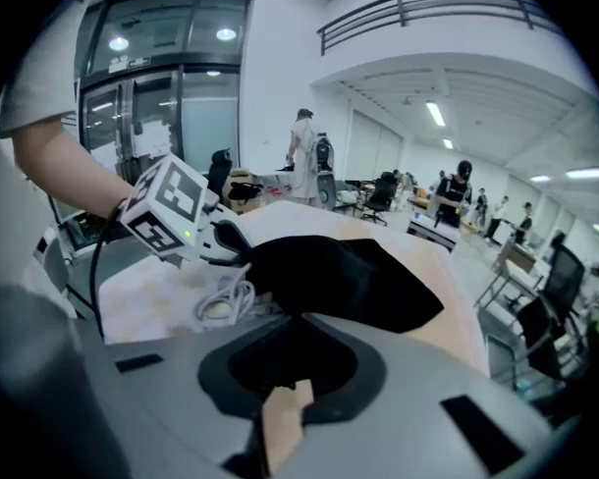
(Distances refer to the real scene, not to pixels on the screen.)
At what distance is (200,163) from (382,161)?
501.5 cm

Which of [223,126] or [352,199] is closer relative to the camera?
[223,126]

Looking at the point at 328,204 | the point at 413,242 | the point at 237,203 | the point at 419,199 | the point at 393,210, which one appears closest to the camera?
the point at 413,242

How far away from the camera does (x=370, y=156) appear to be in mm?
3773

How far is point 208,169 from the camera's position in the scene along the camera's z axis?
2091mm

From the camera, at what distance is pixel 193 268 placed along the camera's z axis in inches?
10.52

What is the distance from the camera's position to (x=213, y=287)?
23.5 centimetres

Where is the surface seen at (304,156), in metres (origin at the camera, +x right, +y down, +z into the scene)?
(0.066, -0.983, 1.623)

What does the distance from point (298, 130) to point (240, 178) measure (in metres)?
0.994

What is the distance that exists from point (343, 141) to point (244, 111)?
7.105 feet

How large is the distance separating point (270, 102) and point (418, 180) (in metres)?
5.743

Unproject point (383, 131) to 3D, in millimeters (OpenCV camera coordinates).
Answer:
(2550, -3284, 3561)

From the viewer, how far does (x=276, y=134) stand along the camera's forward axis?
2.174 meters

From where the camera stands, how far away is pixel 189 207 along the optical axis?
13.2cm

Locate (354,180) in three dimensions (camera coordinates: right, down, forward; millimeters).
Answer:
(1557, -1665, 3865)

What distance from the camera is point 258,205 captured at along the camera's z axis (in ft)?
5.885

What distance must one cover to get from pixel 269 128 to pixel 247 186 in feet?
4.182

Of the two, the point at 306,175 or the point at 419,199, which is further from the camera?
the point at 419,199

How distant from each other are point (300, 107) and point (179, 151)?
7.026 feet

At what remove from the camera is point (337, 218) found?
20.69 inches

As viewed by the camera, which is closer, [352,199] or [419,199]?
[352,199]

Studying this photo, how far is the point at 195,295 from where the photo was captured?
0.707 feet

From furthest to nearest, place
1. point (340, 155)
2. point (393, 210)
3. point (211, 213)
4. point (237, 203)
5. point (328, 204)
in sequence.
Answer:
point (393, 210)
point (340, 155)
point (328, 204)
point (237, 203)
point (211, 213)
